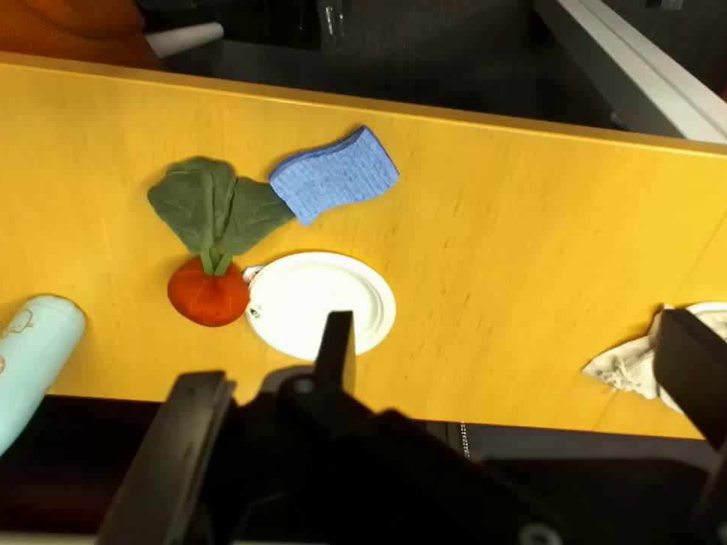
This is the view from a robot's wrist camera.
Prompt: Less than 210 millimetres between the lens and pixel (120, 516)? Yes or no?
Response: yes

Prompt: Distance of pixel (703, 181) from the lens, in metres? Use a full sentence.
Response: Looking through the camera, pixel (703, 181) is about 0.537 metres away.

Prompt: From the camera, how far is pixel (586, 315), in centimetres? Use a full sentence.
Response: The distance from the camera to pixel (586, 315) is 65.7 centimetres.

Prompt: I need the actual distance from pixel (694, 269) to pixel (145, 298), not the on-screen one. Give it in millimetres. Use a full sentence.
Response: Going straight from pixel (694, 269) to pixel (145, 298) covers 632 millimetres.

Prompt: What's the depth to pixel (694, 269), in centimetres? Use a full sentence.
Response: Pixel (694, 269) sits 60.6 centimetres from the camera.

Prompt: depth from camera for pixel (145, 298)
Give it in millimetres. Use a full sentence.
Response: Seen from the camera, pixel (145, 298) lies at a depth of 667 millimetres.

